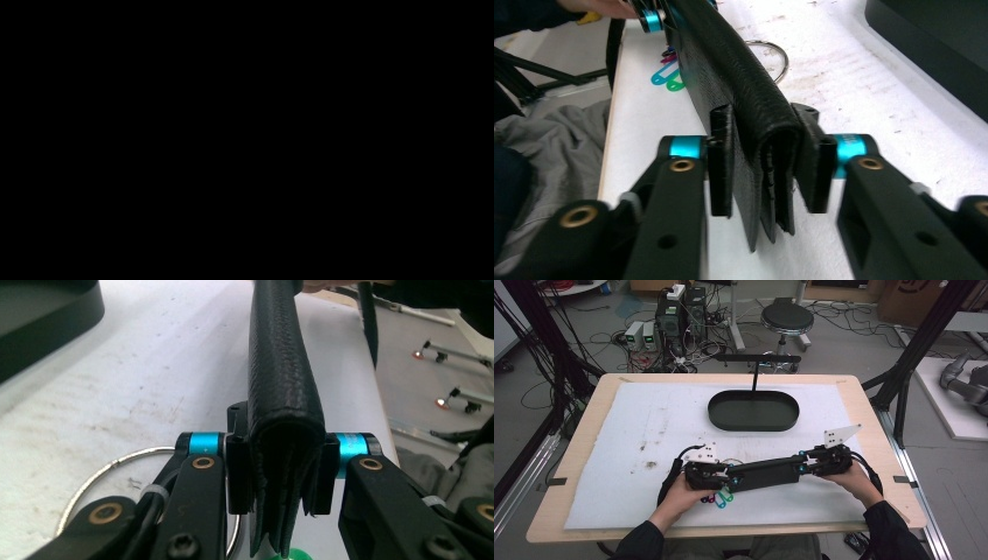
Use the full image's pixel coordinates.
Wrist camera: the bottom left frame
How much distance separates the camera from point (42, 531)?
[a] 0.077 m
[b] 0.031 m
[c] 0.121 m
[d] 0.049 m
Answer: c
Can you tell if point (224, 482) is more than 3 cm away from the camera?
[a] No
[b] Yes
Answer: b
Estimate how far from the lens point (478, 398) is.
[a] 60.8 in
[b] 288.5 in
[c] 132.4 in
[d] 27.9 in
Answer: a
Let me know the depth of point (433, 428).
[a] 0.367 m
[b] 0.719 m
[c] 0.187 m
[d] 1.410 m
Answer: d
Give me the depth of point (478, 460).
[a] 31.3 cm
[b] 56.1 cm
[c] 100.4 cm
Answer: a
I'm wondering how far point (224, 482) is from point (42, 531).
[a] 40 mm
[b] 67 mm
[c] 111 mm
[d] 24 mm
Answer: c
